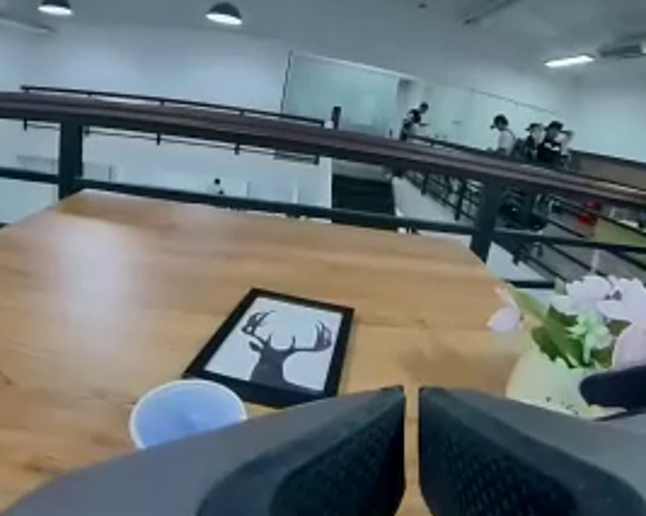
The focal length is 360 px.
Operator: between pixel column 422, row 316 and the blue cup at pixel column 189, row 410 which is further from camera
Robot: pixel column 422, row 316
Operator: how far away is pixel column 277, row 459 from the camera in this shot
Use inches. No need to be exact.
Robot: 3
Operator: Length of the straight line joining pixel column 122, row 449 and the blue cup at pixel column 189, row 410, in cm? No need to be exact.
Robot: 9
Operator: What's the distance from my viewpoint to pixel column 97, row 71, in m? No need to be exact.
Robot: 5.01
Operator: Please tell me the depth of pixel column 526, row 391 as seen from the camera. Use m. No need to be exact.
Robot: 0.35
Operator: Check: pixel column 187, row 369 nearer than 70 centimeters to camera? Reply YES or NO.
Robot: YES
